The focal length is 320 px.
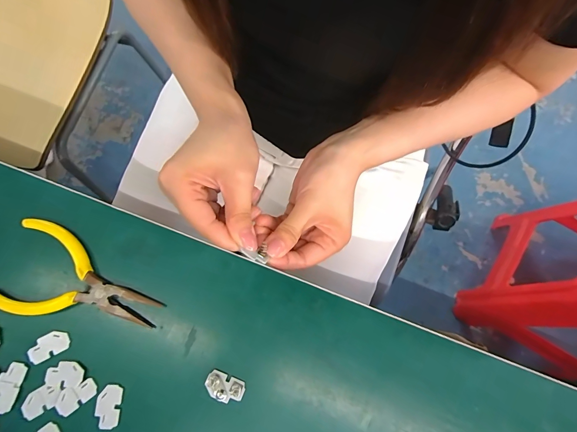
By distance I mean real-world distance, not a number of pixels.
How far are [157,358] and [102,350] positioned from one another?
0.039 metres

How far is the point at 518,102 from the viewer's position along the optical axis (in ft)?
1.029

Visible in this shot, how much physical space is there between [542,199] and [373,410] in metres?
1.095

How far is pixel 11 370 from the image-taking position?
22.2cm

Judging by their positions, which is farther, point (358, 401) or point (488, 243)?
point (488, 243)

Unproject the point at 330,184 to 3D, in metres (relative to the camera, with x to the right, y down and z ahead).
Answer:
(0.035, -0.026, 0.266)

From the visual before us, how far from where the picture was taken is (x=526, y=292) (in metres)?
0.676

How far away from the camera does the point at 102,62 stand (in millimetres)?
677

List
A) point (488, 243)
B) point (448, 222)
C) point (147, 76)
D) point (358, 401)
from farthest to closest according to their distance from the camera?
point (147, 76) → point (488, 243) → point (448, 222) → point (358, 401)

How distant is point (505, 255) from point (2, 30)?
4.233 ft

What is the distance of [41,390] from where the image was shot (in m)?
0.220

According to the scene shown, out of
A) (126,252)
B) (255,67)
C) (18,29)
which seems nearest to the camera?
(126,252)

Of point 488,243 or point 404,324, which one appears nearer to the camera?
point 404,324

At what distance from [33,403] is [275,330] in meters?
0.169

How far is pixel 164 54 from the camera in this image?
1.007ft

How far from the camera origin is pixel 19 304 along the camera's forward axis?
23.3 centimetres

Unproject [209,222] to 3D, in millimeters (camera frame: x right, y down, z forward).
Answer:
(-57, 5, 234)

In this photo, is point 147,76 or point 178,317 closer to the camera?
point 178,317

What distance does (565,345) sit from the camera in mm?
899

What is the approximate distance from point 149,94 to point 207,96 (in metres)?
1.030

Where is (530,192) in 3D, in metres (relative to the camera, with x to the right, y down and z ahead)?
(0.769, -0.075, 1.017)

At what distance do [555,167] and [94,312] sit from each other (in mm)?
1346

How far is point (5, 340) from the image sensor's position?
0.230m
